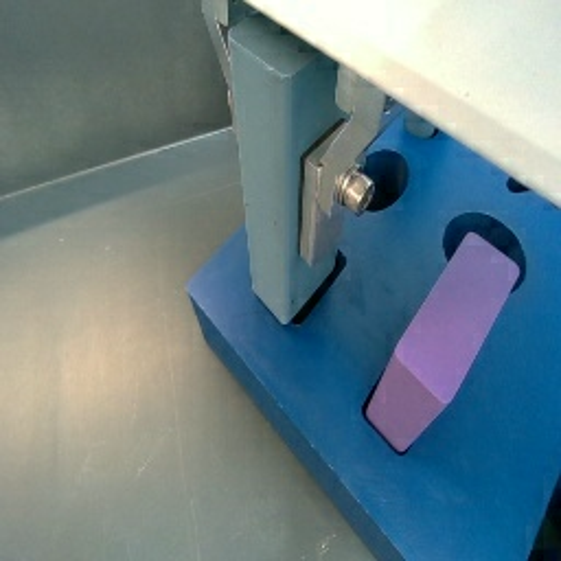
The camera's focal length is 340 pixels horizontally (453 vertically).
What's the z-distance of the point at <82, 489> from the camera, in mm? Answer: Looks like 189 mm.
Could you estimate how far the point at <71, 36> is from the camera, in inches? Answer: Approximately 10 in.
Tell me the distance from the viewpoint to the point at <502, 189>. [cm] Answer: Approximately 20 cm.
